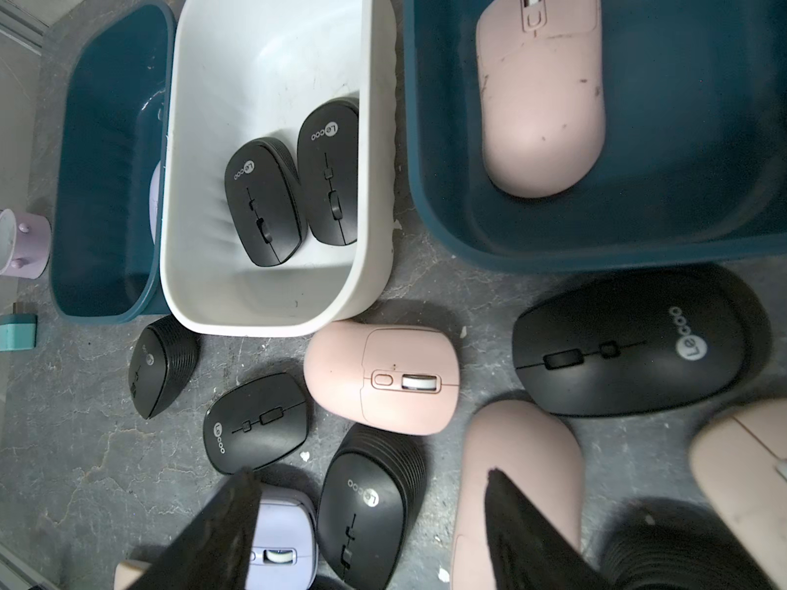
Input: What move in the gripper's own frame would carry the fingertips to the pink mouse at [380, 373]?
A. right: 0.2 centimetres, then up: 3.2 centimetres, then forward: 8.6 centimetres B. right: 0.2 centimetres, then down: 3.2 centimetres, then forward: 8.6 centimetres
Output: B
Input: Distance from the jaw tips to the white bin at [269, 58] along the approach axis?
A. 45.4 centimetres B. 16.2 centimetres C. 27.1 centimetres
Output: C
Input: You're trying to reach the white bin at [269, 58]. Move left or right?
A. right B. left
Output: B
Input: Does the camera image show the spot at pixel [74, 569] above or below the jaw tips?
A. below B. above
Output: A
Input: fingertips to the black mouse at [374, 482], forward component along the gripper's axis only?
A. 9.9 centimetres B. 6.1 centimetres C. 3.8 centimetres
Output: B
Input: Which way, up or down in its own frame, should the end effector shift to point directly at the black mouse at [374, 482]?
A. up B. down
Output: B
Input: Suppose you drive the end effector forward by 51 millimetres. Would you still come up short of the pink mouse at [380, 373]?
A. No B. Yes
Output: B
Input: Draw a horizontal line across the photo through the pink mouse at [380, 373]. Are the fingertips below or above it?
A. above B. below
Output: B
